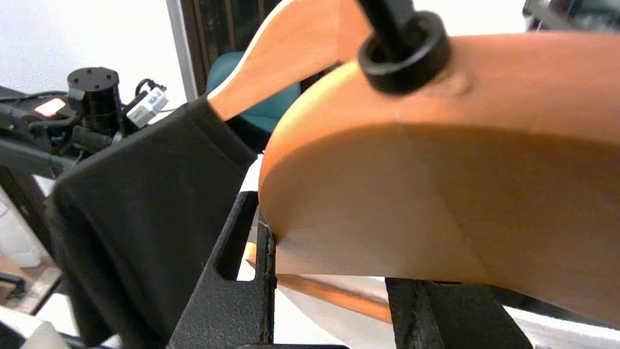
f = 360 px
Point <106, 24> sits 1372 mm from the camera.
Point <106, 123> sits 433 mm from the camera.
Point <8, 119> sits 446 mm from the camera.
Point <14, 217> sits 1210 mm from the camera.
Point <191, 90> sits 1549 mm from the camera.
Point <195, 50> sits 1479 mm from the camera.
